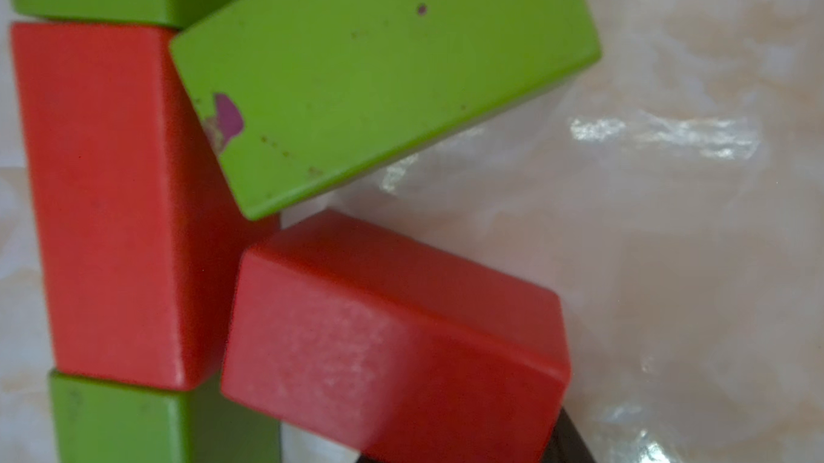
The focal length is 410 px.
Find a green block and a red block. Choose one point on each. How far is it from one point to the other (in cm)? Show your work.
Green block: pixel (169, 462), depth ≈ 7.7 cm
Red block: pixel (395, 348), depth ≈ 6.6 cm
Difference in the image plane ≈ 5.1 cm
Depth difference = 7.7 - 6.6 = 1.1 cm
Straight-line distance = sqrt(difference in the image plane^2 + depth difference^2) = sqrt(5.1^2 + 1.1^2) = 5.2 cm
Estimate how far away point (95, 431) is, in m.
0.078
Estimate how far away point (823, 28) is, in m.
0.081
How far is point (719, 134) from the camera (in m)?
0.086
